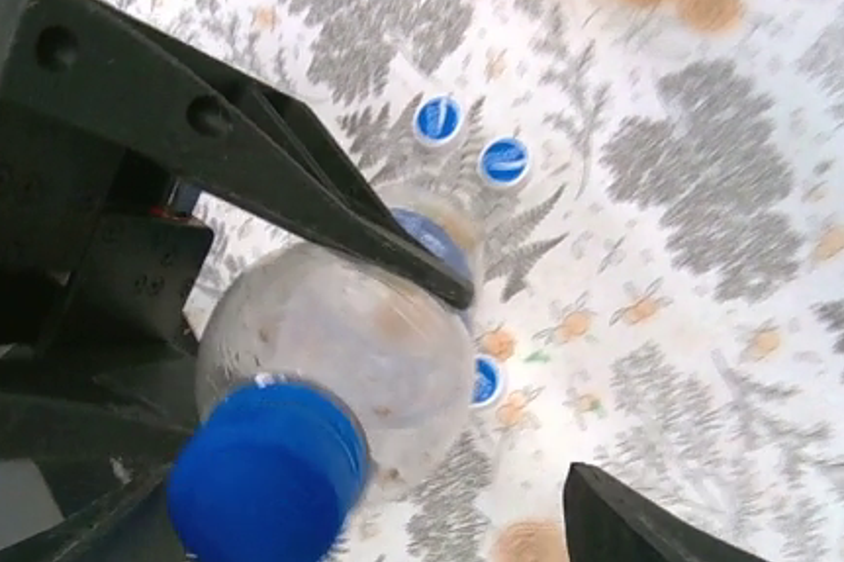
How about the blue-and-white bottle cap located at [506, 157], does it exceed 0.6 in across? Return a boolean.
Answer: True
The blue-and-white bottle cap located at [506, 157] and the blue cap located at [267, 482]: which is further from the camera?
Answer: blue-and-white bottle cap
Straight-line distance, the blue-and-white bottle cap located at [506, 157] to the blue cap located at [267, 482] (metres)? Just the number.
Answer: 0.340
